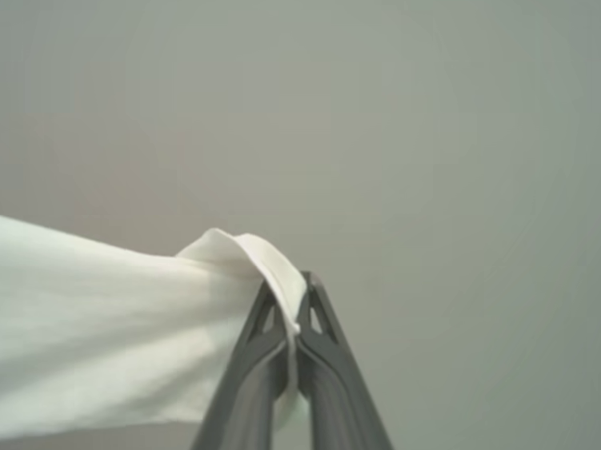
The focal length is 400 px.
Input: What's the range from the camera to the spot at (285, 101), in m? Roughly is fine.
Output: I'd say 0.32 m.
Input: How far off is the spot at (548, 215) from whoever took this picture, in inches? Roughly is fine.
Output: Roughly 13 in from the viewpoint.
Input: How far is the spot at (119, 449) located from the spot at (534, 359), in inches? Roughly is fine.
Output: That's roughly 16 in.
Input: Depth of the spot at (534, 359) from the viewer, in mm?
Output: 335 mm, roughly.
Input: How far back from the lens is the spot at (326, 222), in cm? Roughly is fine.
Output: That's 33 cm.
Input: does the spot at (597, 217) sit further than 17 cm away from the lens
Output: yes
